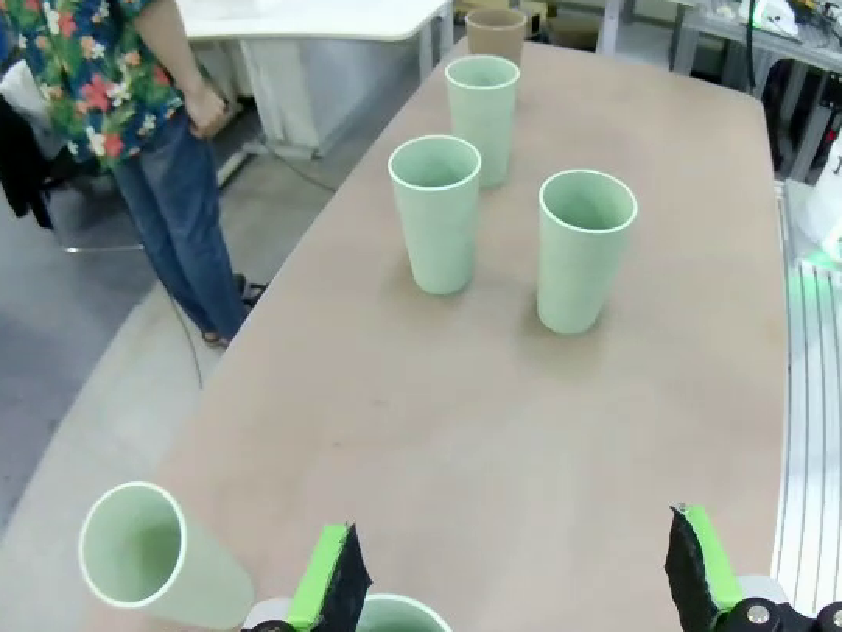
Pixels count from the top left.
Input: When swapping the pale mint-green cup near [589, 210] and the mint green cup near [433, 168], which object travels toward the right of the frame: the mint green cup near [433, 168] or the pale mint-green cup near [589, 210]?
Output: The mint green cup.
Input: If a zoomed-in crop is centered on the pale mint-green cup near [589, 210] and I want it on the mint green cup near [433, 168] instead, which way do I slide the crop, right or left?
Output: Left.
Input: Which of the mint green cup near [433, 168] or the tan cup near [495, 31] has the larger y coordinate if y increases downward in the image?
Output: The mint green cup.
